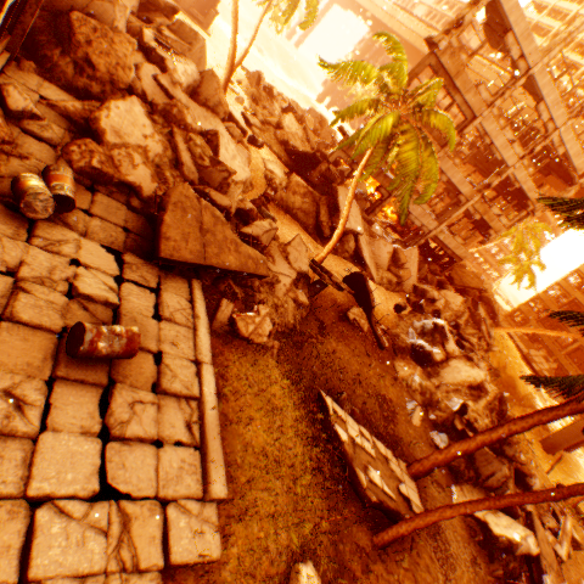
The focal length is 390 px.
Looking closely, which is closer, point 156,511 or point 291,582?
point 156,511

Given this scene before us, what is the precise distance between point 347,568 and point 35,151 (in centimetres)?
1131

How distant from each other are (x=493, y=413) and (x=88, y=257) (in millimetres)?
16985

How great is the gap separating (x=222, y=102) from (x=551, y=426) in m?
38.2

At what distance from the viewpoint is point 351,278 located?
1748 centimetres

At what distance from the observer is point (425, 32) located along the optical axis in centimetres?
5472

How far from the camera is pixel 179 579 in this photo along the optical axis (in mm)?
5675

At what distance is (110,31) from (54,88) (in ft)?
7.94

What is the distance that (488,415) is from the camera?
16.8 meters

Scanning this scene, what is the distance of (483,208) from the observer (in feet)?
82.6

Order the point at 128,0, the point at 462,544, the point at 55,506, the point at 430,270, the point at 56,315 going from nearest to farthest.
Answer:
the point at 55,506 < the point at 56,315 < the point at 462,544 < the point at 128,0 < the point at 430,270

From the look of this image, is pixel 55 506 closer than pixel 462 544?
Yes

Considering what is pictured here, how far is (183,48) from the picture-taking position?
50.1 feet

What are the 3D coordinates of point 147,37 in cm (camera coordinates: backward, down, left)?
(-1318, -877, 492)

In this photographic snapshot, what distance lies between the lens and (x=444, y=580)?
1033 centimetres

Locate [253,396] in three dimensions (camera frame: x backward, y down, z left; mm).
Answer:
(-8984, 2321, 838)

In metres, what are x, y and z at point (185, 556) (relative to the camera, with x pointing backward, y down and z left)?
(-5.76, 3.69, 1.47)

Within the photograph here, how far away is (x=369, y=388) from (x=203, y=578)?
9.23m

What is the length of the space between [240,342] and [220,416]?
88.8 inches

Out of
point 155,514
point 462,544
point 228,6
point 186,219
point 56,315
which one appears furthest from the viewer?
point 228,6

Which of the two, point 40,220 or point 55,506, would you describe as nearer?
point 55,506

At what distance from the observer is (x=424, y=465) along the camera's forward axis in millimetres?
11544

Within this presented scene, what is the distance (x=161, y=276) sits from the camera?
9078 millimetres
